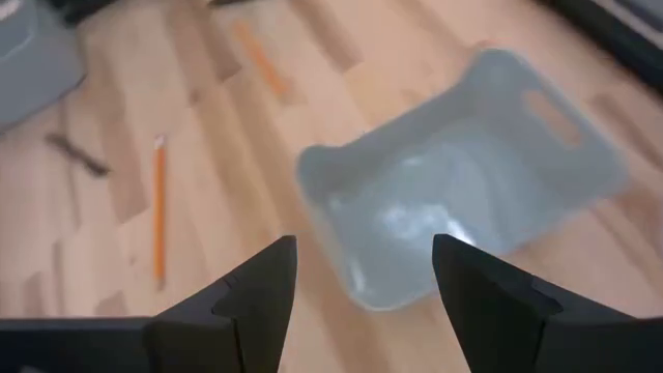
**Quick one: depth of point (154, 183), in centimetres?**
39.5 centimetres

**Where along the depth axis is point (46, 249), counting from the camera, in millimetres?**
401 millimetres

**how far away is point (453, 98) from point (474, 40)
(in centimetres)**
11.3 centimetres

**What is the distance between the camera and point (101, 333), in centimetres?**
3.6 centimetres

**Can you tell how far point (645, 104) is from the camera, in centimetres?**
29.5 centimetres

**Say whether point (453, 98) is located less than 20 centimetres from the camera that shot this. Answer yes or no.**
No

